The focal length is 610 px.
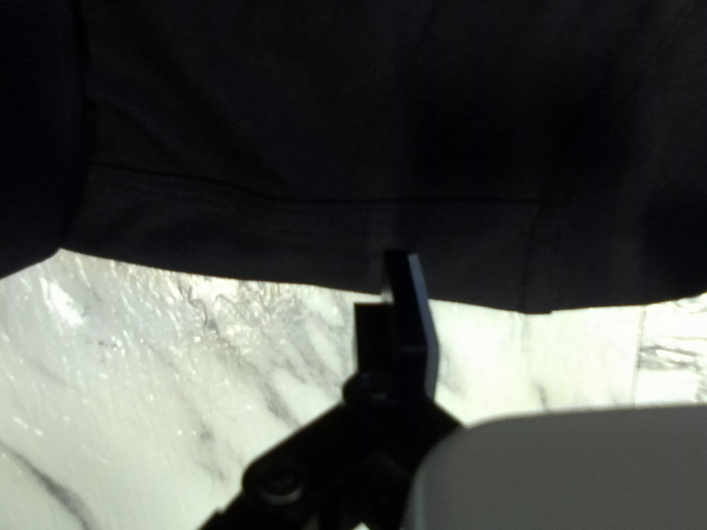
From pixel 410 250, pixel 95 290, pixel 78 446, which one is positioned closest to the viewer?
pixel 410 250

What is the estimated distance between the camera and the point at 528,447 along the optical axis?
0.073 metres

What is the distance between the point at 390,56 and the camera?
0.459 feet

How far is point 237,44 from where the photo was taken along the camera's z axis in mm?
141

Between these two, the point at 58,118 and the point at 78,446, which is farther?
the point at 78,446

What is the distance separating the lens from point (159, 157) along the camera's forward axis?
0.511 feet

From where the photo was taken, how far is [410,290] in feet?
0.408

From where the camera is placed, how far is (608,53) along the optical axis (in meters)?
0.139

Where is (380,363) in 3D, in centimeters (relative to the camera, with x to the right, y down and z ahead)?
(0.5, 1.9, 11.5)

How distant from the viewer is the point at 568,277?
0.163m

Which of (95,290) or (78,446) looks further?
(78,446)

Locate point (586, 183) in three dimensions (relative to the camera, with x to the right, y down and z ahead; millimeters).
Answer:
(57, -20, 153)

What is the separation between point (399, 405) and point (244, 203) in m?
0.081

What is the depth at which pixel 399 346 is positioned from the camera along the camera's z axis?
0.354 feet

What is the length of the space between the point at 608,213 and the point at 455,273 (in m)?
0.040

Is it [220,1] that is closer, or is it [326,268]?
[220,1]

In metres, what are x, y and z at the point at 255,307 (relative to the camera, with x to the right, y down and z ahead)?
(-0.030, 0.013, 0.182)

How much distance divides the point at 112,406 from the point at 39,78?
115mm

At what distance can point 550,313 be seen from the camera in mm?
170

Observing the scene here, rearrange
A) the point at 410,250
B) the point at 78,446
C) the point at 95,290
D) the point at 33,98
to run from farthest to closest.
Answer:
the point at 78,446 → the point at 95,290 → the point at 410,250 → the point at 33,98

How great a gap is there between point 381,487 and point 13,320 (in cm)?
14.2

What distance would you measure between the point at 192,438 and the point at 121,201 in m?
0.095

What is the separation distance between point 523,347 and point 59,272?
0.460 feet
